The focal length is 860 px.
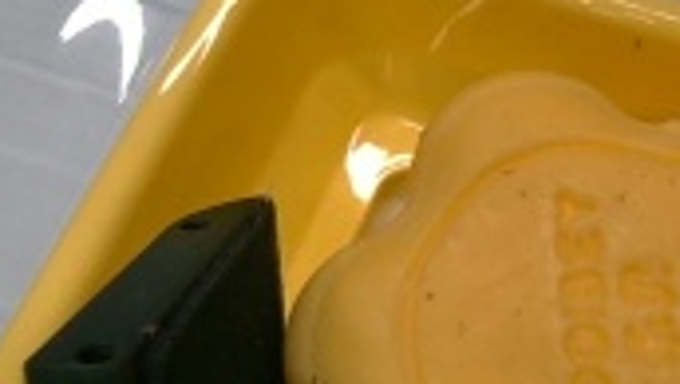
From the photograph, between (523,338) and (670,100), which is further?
(670,100)

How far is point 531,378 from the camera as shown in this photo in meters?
0.079

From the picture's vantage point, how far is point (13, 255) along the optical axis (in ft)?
0.502

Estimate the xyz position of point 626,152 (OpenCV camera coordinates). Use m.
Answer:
(0.030, -0.004, 0.086)

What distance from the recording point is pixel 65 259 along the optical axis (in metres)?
0.109

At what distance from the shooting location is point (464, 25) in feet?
0.389

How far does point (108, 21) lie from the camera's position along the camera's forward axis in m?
0.167

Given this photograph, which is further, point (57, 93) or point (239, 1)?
point (57, 93)

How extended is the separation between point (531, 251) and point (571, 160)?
0.036 ft

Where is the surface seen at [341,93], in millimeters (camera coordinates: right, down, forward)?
(1, -15, 133)

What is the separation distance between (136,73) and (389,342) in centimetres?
9.3

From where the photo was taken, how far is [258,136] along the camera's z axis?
0.126 meters

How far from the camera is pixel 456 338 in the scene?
82mm

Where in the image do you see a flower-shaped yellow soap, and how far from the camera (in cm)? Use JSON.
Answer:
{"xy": [598, 358], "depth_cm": 7.8}

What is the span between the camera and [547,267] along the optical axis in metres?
0.082

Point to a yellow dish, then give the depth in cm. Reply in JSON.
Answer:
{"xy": [262, 1], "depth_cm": 11.9}

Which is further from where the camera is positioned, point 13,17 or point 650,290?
point 13,17
